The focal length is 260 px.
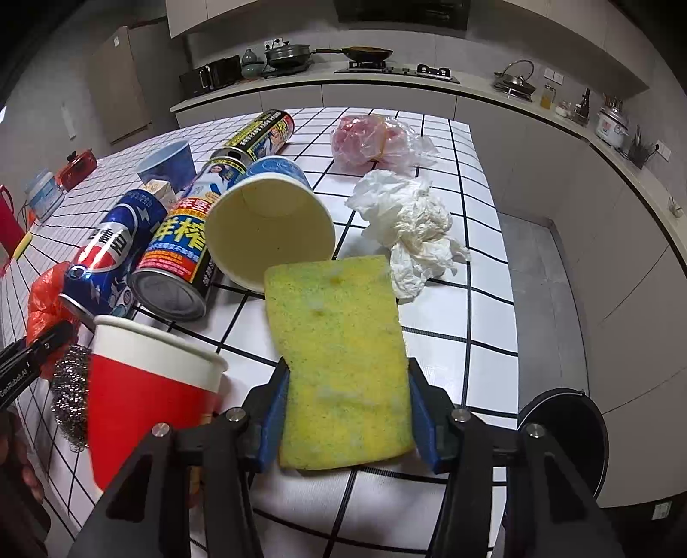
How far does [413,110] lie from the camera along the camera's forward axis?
3.850ft

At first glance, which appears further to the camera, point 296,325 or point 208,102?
point 208,102

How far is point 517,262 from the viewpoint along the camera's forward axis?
1.289m

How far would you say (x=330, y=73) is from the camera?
1136mm

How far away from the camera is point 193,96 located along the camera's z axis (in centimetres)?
137.7

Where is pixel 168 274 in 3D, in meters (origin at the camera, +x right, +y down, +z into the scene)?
(-0.092, -0.012, 0.116)

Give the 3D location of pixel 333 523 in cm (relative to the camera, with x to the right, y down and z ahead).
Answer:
(-0.5, 10.2, 8.6)

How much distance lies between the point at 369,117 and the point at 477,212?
0.134 m

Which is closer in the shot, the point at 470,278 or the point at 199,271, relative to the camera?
the point at 199,271

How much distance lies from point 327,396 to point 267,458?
39mm

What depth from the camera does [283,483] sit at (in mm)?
99

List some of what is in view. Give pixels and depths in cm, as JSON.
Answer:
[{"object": "yellow sponge", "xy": [340, 360], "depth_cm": 11.0}]

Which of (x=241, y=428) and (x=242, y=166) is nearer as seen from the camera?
(x=241, y=428)

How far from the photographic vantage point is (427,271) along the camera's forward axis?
157 millimetres

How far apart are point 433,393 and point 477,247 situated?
0.435 feet

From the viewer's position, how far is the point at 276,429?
0.083 m

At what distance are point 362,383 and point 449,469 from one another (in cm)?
5.1

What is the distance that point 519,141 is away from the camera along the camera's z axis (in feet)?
3.520
